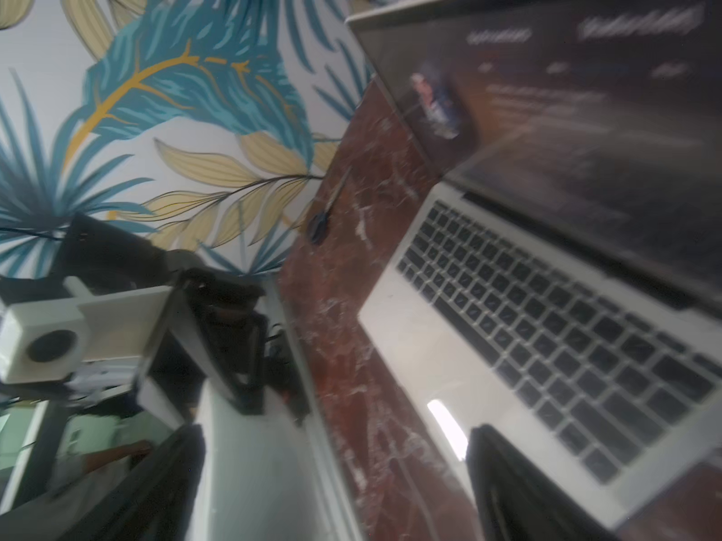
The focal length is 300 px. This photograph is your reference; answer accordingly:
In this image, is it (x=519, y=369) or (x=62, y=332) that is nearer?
(x=62, y=332)

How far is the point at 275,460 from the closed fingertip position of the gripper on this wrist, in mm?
67

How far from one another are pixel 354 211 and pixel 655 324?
0.420m

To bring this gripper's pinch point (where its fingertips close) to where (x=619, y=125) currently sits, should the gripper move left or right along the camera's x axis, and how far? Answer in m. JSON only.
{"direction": "right", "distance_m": 0.125}

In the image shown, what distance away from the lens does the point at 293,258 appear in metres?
0.716

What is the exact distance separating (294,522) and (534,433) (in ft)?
0.705

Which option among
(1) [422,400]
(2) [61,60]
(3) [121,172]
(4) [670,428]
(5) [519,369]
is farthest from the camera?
(3) [121,172]

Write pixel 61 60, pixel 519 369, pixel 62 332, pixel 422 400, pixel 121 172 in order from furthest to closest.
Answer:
pixel 121 172
pixel 61 60
pixel 422 400
pixel 519 369
pixel 62 332

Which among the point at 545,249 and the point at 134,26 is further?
the point at 134,26

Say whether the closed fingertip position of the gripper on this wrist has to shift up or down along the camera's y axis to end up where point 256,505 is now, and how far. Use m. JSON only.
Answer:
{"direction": "down", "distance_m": 0.042}

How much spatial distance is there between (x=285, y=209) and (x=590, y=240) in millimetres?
637

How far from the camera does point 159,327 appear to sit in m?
0.192

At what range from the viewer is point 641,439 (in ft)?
0.713

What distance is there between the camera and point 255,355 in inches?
7.53

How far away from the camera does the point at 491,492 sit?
88mm

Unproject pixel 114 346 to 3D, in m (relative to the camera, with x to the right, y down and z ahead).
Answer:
(-0.159, 0.045, 0.181)

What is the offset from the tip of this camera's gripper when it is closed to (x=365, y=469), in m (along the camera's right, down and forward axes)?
(0.012, 0.190, 0.302)

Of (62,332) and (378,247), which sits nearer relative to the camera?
(62,332)

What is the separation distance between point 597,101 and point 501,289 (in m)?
0.187

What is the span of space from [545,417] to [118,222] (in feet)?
2.531

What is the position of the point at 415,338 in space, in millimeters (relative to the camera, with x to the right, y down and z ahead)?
(63, 77, 375)

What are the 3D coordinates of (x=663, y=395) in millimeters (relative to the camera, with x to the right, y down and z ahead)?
(190, 74, 214)

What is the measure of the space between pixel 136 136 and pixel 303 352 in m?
0.505

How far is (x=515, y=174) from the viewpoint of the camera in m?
0.251

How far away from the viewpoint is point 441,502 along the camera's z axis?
1.032 ft

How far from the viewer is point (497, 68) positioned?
0.176m

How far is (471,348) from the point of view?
31.9 cm
